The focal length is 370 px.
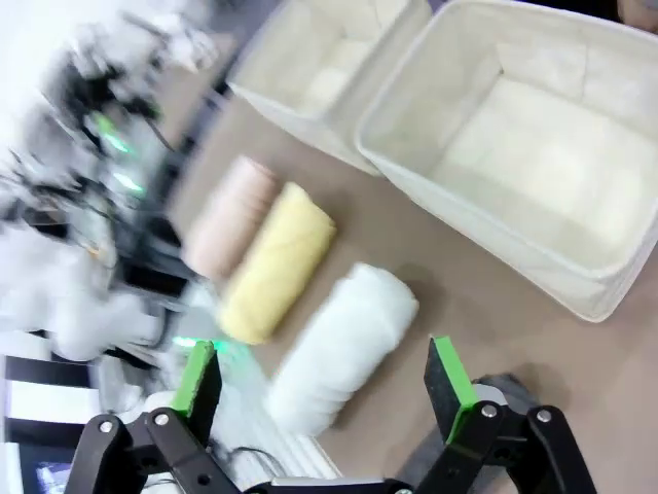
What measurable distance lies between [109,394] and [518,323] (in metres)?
1.176

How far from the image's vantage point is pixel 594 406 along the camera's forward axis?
0.827 feet

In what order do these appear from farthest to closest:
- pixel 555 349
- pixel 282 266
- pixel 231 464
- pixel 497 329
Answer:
pixel 231 464, pixel 282 266, pixel 497 329, pixel 555 349

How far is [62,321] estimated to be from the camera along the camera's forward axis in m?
0.584

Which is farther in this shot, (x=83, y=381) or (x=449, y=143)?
(x=83, y=381)

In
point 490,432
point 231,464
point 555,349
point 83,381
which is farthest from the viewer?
point 83,381

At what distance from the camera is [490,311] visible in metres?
0.349

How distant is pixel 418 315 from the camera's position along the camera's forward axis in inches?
15.82

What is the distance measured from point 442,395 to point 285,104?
24.30 inches

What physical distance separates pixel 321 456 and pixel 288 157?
533 mm

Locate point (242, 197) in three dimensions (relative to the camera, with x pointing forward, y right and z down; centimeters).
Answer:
(60.8, -14.7, -9.6)

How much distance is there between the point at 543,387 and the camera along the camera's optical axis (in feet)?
0.954

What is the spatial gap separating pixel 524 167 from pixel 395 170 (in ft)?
0.523

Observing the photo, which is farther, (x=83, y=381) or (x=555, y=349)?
(x=83, y=381)

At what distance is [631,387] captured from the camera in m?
0.234

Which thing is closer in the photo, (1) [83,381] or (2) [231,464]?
(2) [231,464]

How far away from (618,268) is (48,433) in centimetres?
124.4

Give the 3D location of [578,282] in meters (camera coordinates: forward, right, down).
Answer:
(0.211, 0.166, 0.019)

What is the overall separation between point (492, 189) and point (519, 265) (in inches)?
4.21

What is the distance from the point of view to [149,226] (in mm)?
1794

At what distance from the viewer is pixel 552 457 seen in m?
0.073

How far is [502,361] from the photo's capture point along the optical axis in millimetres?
326

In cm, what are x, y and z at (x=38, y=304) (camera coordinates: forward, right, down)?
(57.0, -57.4, 9.7)
